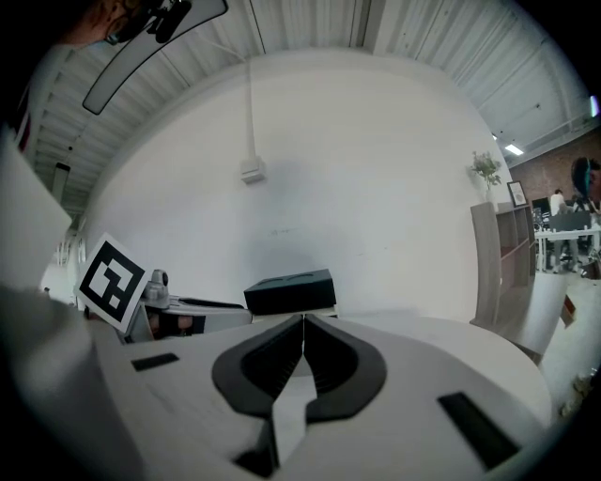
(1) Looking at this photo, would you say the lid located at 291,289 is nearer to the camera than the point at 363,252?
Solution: yes
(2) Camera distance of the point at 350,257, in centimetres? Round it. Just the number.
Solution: 49
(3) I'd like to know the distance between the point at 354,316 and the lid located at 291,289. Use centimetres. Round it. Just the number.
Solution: 30
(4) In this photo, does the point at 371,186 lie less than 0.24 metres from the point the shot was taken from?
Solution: no
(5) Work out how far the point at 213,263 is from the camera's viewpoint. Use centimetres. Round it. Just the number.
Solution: 54
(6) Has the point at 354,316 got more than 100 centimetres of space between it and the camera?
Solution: no
